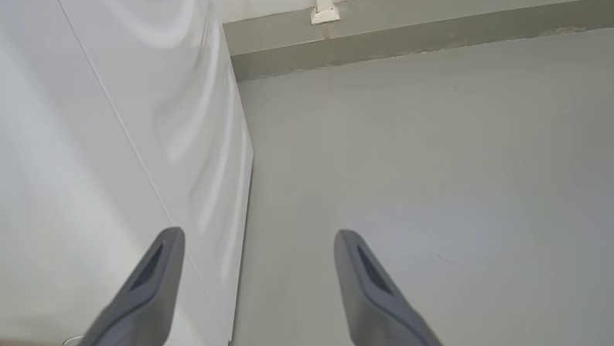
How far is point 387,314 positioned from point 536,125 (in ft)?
2.36

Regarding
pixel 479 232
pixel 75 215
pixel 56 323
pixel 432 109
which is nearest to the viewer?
pixel 75 215

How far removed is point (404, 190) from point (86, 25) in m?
0.51

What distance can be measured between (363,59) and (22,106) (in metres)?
0.84

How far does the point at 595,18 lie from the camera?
904mm

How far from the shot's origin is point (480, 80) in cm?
82.5

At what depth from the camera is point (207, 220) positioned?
400 mm

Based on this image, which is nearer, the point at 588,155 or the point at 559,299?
the point at 559,299

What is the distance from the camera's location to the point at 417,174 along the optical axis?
641 mm

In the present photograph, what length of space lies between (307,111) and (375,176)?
0.24 meters

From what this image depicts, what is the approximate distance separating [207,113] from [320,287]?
0.26 metres

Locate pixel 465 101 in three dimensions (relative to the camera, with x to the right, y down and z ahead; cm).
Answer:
(29.7, -13.5, 77.6)

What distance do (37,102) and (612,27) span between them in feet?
3.67

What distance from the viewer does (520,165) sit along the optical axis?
627 mm

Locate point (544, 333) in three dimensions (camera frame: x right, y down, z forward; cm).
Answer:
(24.6, 16.8, 43.3)

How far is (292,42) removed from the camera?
2.990 ft

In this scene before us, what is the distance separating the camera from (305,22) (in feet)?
3.23

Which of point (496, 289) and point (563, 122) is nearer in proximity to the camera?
point (496, 289)

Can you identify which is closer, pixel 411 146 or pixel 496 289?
pixel 496 289

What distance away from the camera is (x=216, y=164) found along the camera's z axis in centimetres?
45.4

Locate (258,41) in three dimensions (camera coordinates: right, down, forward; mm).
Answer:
(-118, -322, 939)

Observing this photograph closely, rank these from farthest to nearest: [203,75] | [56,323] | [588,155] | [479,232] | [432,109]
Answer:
[432,109] > [588,155] > [479,232] > [203,75] > [56,323]

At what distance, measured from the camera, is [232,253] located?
0.49m
